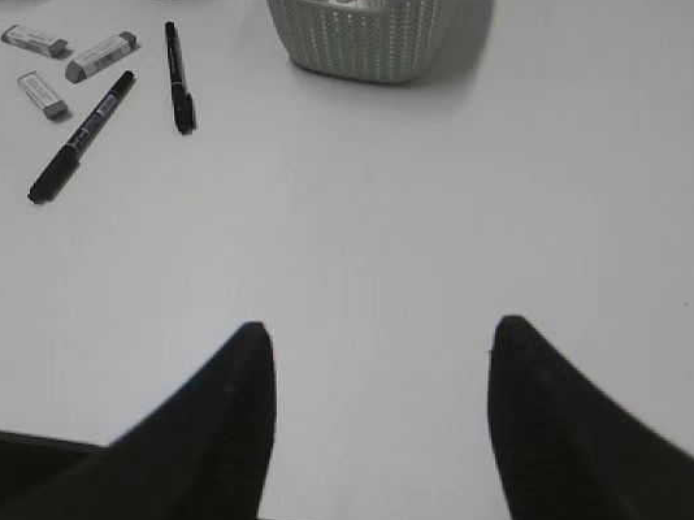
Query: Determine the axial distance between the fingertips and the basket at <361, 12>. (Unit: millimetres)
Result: 383
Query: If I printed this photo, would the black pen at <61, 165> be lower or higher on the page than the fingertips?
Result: higher
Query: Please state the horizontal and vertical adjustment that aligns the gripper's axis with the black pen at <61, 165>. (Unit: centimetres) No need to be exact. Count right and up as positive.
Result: (-22, -7)
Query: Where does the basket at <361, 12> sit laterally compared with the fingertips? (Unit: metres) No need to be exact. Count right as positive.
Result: -0.01
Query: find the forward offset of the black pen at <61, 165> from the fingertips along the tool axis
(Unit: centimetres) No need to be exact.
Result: 33
